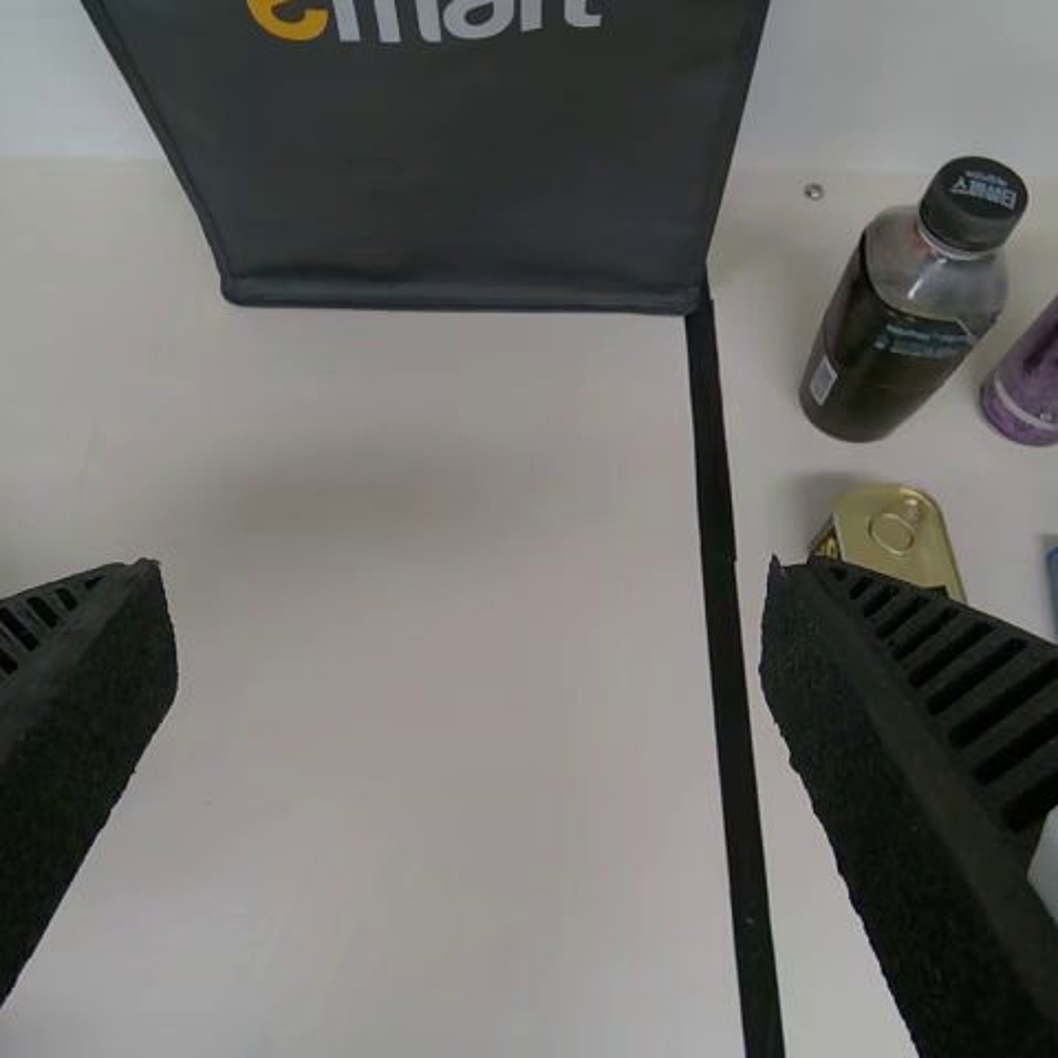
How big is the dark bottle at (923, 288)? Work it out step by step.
Actual size ≈ 16.0 cm
Edges: (849, 438), (989, 158)
Size in pixels = √((989 − 849)² + (438 − 158)²) = 313 px
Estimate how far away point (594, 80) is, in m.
0.40
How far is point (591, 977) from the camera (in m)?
0.39
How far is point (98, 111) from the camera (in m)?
0.56
